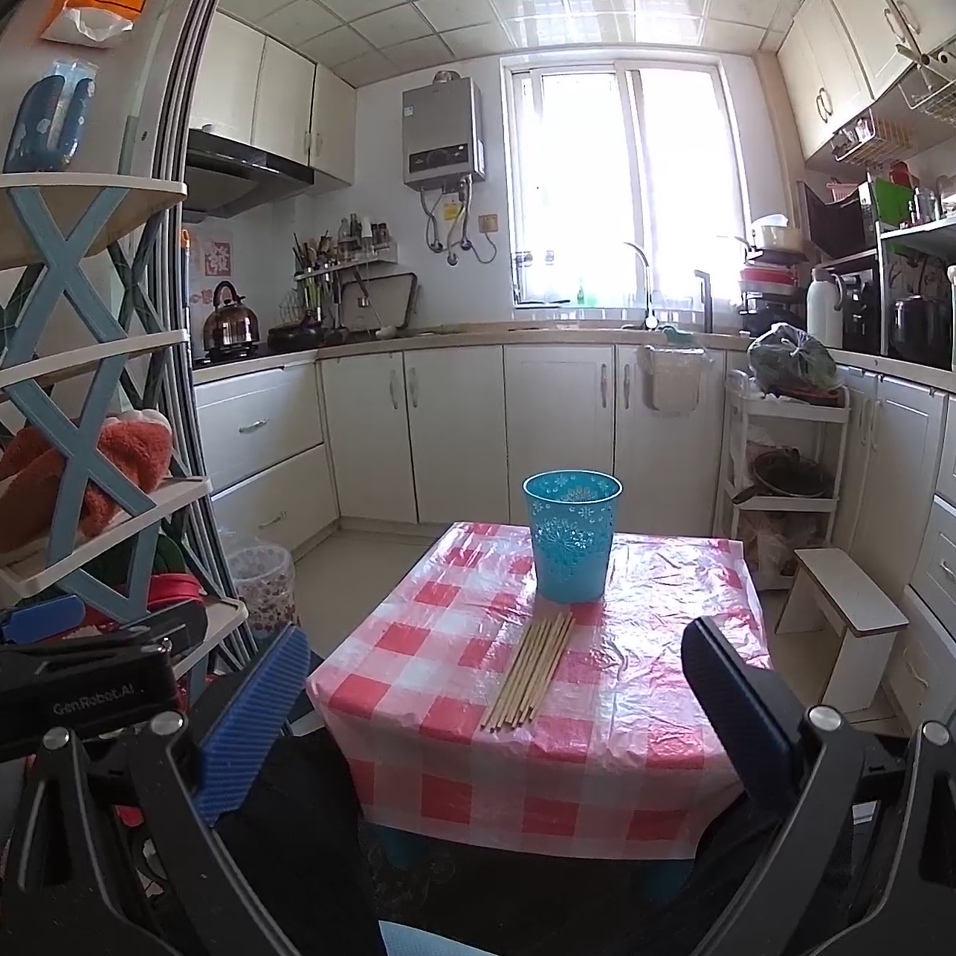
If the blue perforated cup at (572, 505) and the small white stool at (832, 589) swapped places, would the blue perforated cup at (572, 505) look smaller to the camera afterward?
yes

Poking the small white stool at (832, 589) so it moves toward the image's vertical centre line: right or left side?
right

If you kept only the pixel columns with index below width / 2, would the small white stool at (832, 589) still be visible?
no

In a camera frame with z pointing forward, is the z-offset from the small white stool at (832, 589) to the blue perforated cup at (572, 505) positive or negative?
negative

